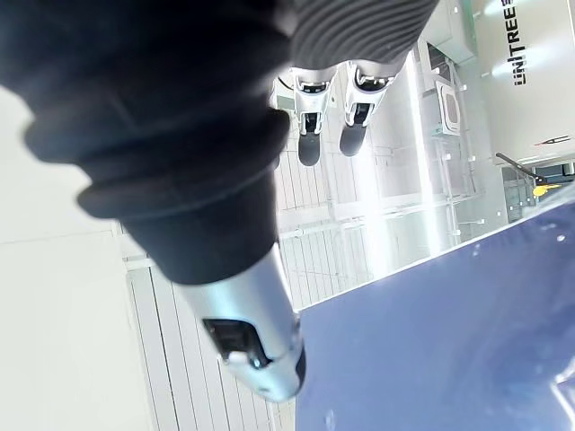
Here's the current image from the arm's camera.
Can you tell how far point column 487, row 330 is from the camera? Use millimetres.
92mm
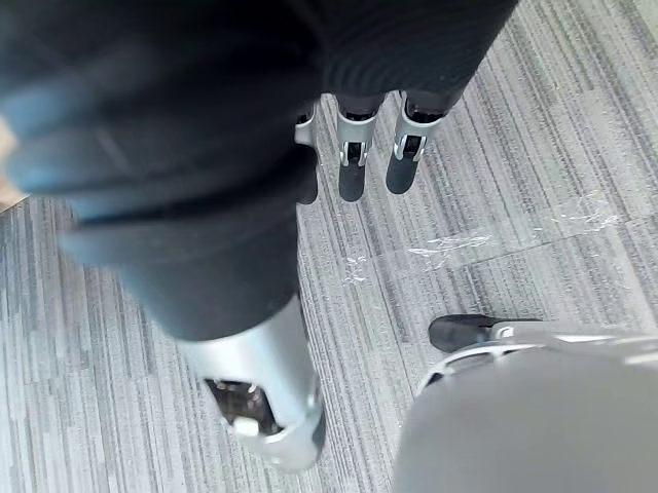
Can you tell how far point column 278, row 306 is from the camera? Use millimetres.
63mm
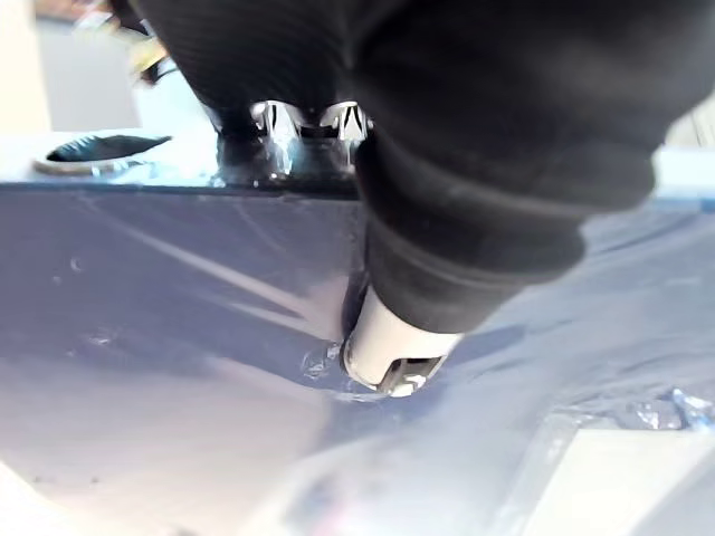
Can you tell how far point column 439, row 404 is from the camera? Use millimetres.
110mm
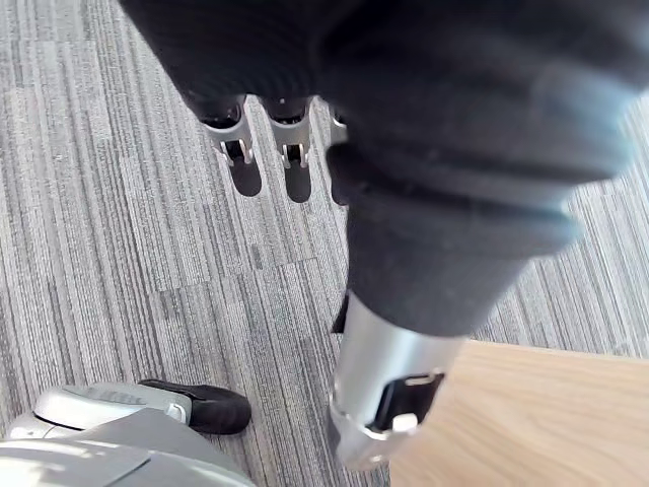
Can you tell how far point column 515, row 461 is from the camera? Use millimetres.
315mm
